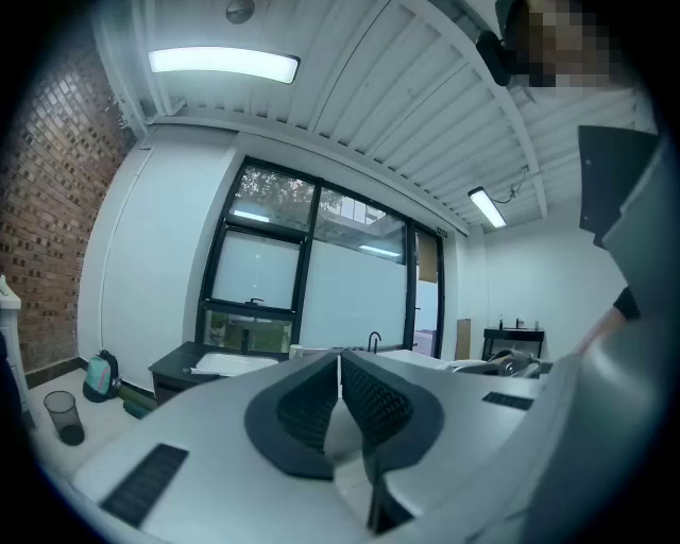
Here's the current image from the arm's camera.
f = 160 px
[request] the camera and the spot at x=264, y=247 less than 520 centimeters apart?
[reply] yes
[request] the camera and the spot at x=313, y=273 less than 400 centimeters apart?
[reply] yes
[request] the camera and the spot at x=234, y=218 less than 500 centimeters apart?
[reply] yes
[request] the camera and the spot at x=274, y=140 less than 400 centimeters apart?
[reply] yes
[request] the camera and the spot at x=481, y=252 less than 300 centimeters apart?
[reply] no
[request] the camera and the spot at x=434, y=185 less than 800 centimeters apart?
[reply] yes
